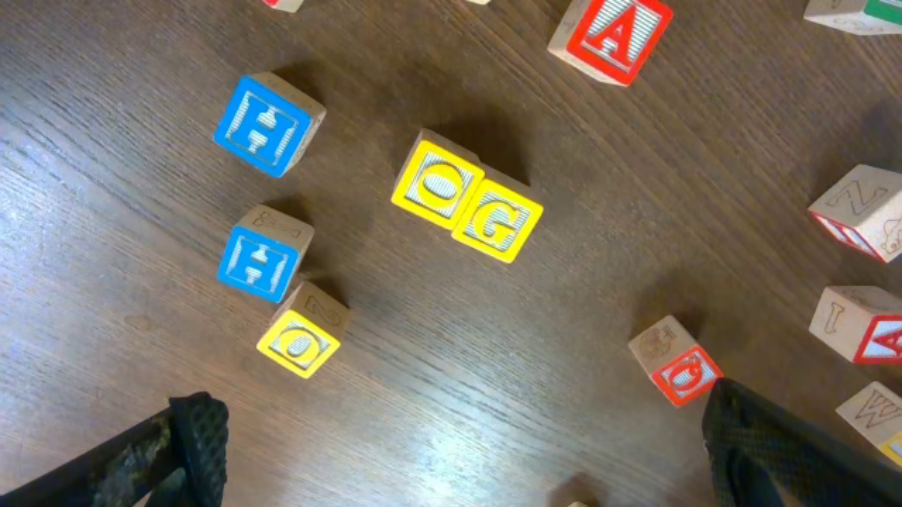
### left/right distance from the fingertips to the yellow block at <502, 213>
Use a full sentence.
The lateral shift required before the jaws line up with the yellow block at <502, 213> is 0.9 in to the right.

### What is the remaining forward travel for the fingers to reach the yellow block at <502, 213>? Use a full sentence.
Measured along the approach axis, the fingertips are short of the yellow block at <502, 213> by 4.6 in.

